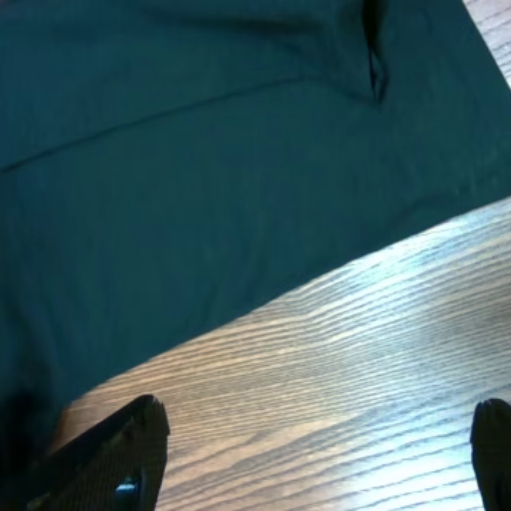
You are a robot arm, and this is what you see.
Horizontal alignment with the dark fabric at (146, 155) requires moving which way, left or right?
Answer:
Left.
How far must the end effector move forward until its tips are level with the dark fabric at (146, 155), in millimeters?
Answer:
259 millimetres.
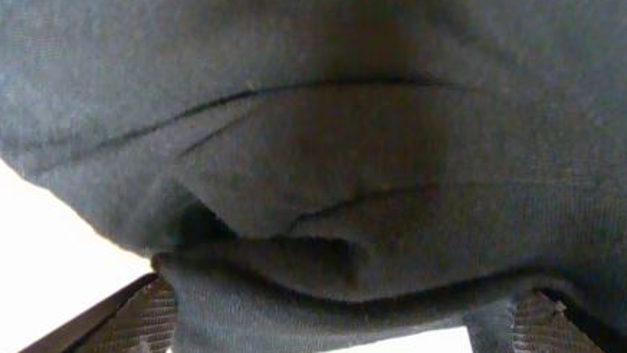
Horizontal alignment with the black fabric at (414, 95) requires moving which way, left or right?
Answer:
Right.
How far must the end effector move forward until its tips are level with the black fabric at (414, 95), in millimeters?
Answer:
10 millimetres.
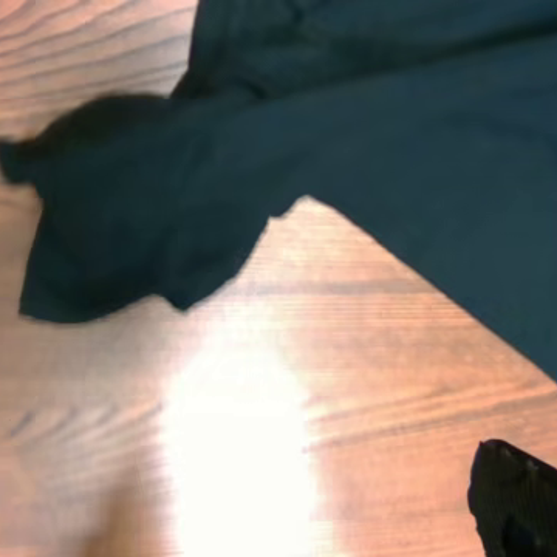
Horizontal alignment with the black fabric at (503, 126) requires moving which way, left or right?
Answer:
Right.
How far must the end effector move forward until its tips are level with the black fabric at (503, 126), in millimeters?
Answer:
289 millimetres.
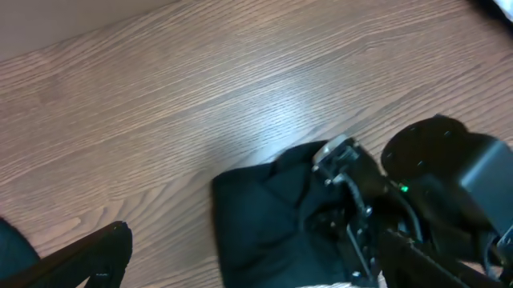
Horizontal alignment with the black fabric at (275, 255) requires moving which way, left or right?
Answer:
Right.
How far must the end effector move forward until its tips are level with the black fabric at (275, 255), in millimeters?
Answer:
189 millimetres.
